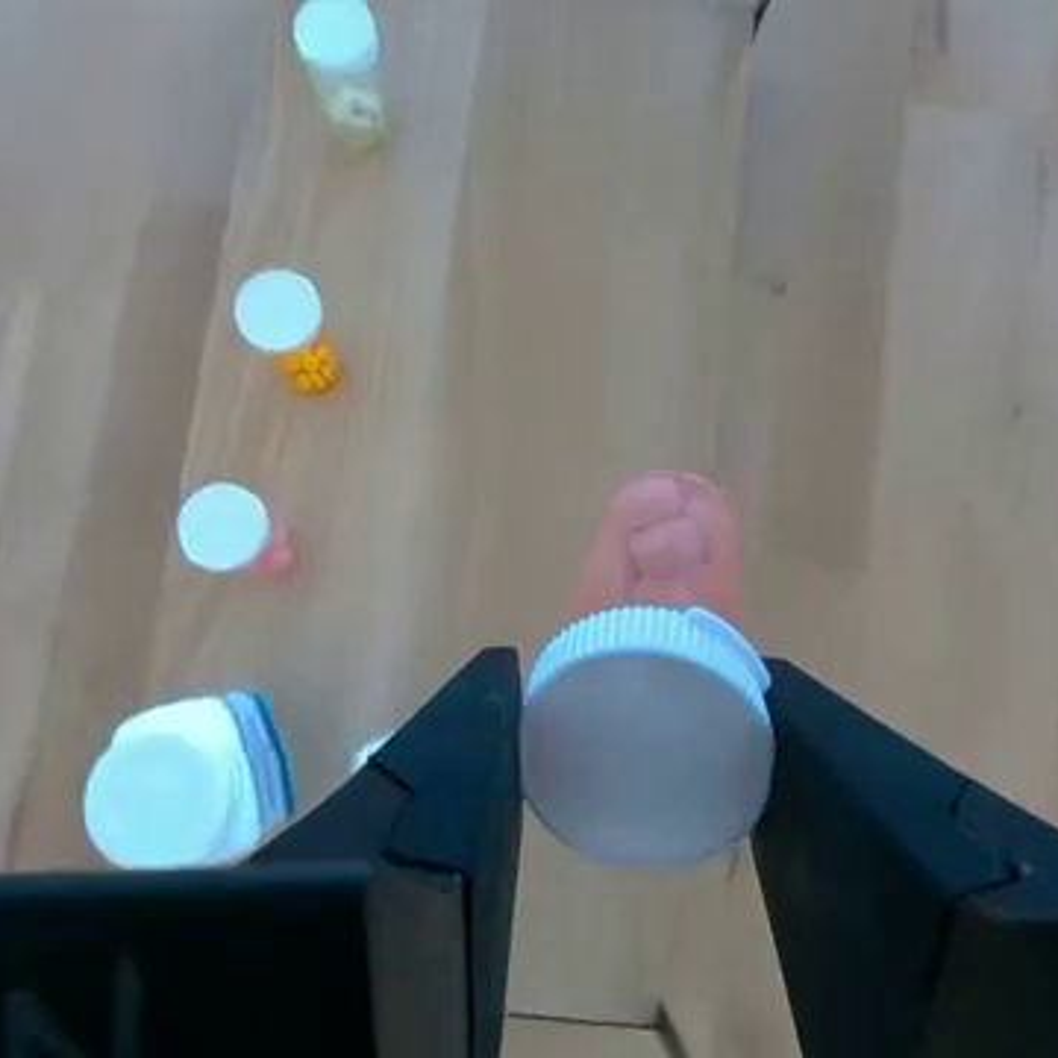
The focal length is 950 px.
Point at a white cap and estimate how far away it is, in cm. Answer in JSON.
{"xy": [650, 747], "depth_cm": 9.2}
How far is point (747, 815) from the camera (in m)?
0.09
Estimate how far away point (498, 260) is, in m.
0.37
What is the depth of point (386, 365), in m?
0.36
